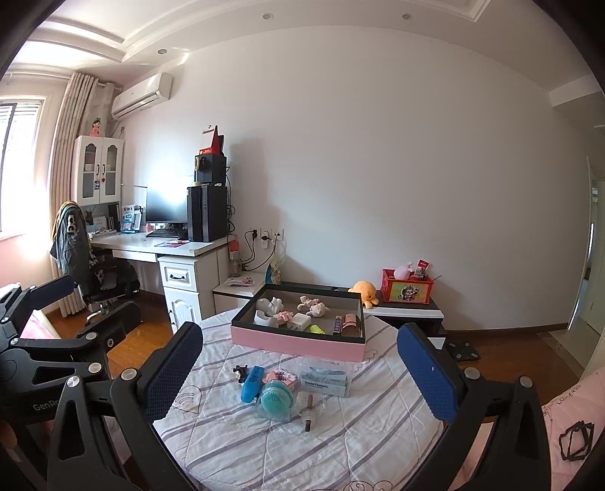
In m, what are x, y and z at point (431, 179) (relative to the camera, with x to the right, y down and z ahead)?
(0.952, -0.563, 1.400)

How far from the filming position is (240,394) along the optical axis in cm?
33.5

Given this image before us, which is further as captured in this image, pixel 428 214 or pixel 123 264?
pixel 123 264

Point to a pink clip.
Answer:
[281,376]

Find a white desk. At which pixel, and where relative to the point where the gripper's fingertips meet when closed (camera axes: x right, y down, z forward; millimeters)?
(166, 249), offset (-820, -95, 1160)

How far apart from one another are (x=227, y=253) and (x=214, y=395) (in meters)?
1.37

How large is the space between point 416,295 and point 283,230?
40.78 inches

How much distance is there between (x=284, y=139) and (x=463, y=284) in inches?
69.42

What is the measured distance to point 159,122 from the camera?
1671 mm

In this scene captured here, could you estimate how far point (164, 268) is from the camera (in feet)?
4.26

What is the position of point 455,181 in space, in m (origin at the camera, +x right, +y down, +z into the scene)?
(1.152, -0.568, 1.360)

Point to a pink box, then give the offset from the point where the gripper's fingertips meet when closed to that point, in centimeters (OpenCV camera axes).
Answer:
[298,342], offset (0.0, 13.1, 32.0)

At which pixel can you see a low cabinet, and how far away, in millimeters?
(408, 308), 1345 millimeters

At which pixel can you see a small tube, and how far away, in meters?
(308,413), 0.297 meters

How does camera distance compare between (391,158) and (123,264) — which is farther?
(123,264)

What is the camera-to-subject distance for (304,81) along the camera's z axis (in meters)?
1.40

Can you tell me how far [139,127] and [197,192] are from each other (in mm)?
1431

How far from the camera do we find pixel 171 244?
139.8 cm

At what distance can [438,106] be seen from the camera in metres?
1.25

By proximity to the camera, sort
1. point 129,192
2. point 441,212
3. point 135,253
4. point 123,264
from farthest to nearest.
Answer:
point 129,192 → point 123,264 → point 441,212 → point 135,253

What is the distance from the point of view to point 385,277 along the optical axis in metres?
1.50

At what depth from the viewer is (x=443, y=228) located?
4.773ft

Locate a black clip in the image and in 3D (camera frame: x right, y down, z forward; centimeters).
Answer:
(239, 371), at (-10.7, 20.4, 37.9)
